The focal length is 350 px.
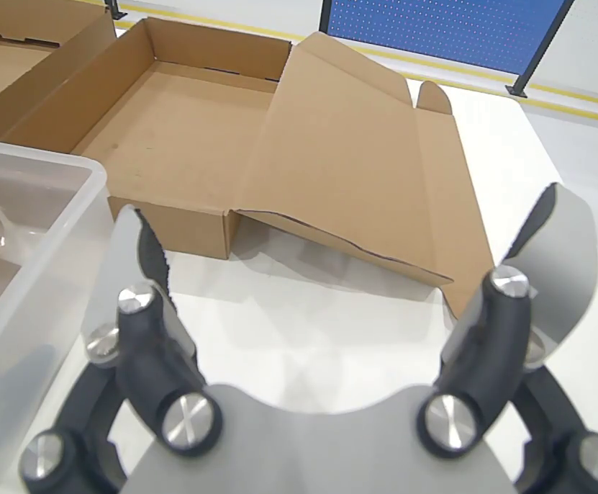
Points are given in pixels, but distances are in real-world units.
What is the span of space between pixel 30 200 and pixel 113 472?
0.288 meters

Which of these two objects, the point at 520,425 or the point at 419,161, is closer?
the point at 520,425

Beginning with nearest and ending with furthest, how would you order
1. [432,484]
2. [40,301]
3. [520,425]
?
[432,484] → [40,301] → [520,425]

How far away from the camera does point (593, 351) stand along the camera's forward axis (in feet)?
1.004

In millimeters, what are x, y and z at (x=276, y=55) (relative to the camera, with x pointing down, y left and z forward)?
(-274, 33, 461)

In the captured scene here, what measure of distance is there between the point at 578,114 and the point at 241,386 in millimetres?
2837

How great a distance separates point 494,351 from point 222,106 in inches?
17.96

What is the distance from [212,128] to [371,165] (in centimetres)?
20.5

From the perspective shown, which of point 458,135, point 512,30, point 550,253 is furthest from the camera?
point 512,30

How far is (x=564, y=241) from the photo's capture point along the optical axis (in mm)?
79

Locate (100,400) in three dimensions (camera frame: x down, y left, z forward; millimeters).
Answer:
(34, 45, 85)

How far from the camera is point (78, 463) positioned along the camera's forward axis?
72 millimetres

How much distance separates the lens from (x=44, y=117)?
0.341m

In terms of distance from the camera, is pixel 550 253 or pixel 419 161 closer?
pixel 550 253

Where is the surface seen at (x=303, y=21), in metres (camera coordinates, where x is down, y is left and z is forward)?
(-1.501, -0.023, 2.099)

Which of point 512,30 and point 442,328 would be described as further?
point 512,30

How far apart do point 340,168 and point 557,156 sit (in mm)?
2045

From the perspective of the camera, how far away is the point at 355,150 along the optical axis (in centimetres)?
36.4

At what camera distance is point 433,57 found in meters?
2.150

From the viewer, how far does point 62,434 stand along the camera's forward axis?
75mm

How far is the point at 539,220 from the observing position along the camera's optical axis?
0.084 m

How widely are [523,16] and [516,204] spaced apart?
7.500ft

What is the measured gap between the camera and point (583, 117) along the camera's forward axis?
2048 millimetres
